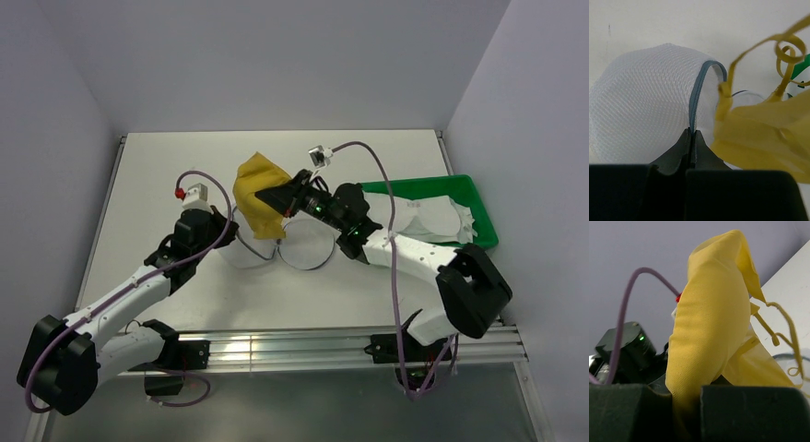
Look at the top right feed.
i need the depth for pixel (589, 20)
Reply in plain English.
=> The depth is 0.23 m.
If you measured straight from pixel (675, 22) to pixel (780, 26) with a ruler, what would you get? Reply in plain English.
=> About 0.31 m, straight-line.
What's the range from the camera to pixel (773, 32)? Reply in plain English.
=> It's about 0.44 m away.
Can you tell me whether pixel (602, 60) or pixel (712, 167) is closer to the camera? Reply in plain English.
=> Pixel (712, 167) is closest.
